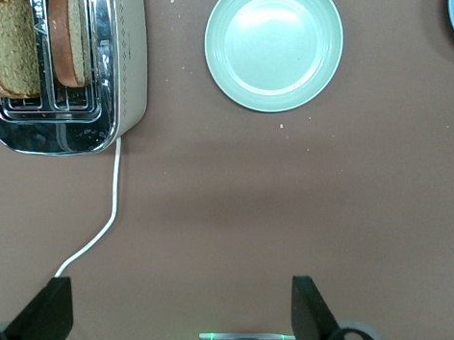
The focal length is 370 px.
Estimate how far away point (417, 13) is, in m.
0.540
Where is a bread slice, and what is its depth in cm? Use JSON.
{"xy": [2, 34], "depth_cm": 36.9}
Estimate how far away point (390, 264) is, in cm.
63.7
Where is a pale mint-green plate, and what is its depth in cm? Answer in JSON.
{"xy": [273, 45], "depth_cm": 55.2}
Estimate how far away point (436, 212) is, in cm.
61.2
